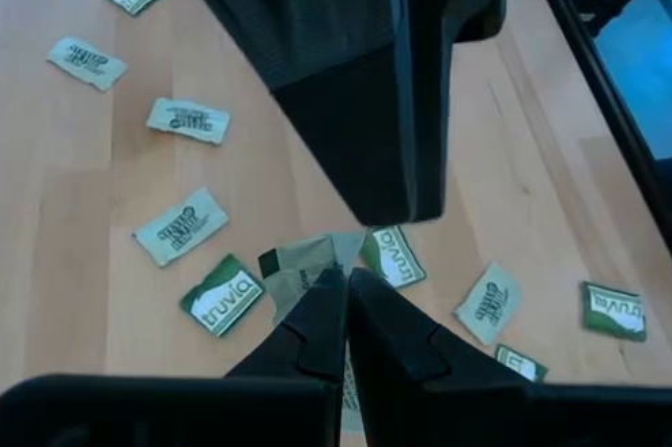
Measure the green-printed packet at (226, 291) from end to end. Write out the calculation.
Real span ≈ 4.9 cm
Opposite edges: (197, 321), (248, 270)
Apparent span = √((248 - 197)² + (321 - 270)²) = 72 px
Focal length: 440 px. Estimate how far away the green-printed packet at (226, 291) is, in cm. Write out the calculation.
Distance = focal length × real span / apparent span = 440 × 4.9 / 72 = 29.9 cm
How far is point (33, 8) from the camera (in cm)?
38.3
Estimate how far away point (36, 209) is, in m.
0.311
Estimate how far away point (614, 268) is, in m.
0.367
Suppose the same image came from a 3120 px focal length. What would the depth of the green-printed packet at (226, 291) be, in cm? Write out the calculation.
Distance = focal length × real span / apparent span = 3120 × 4.9 / 72 = 212.3 cm
